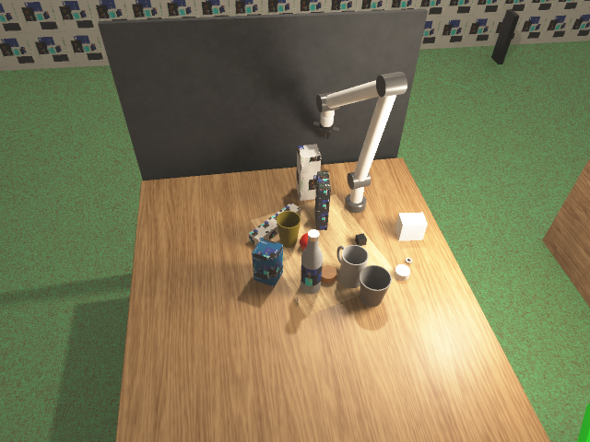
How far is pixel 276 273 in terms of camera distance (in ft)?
4.509

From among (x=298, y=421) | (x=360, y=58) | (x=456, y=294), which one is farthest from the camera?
(x=360, y=58)

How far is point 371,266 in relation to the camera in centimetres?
133.6

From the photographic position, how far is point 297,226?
4.724ft

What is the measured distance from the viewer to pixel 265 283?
1.407 m

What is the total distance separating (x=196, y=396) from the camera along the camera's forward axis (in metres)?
1.166

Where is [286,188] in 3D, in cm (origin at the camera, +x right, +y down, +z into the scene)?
(-3.1, -11.9, 171.5)

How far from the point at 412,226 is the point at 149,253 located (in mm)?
837

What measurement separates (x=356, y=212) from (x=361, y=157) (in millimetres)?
243

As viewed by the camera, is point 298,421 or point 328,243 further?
point 328,243

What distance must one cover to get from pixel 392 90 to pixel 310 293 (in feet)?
2.015

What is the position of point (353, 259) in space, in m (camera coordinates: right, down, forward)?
(0.178, 0.116, 1.418)

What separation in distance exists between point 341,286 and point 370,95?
0.561 m

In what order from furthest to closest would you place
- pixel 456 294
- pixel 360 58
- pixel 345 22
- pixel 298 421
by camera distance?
1. pixel 360 58
2. pixel 345 22
3. pixel 456 294
4. pixel 298 421

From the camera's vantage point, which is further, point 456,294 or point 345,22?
point 345,22

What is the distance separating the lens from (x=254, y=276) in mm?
1405

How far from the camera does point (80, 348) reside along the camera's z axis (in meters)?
1.934

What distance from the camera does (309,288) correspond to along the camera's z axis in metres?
1.366

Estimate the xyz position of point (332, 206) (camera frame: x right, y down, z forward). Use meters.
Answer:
(0.132, -0.050, 1.649)

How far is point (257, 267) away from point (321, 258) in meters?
0.198

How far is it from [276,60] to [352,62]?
26.5cm

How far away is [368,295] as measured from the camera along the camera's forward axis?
1.305 m
